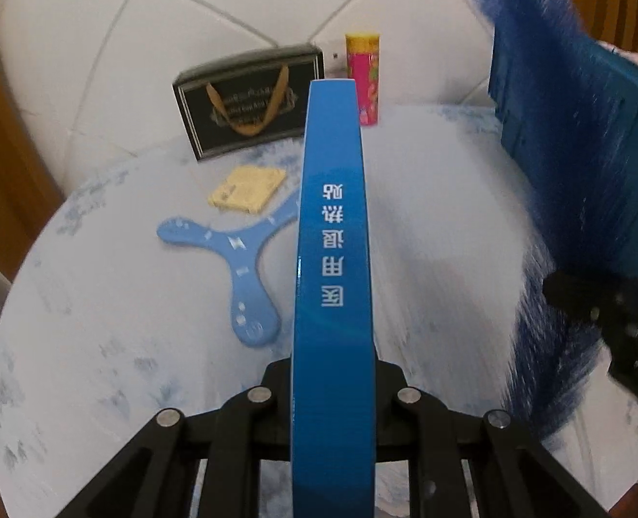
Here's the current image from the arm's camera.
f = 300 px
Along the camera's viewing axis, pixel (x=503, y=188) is 17.6 in out.
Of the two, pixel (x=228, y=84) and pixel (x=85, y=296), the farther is pixel (x=228, y=84).
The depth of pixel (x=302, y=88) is 20.0 in.
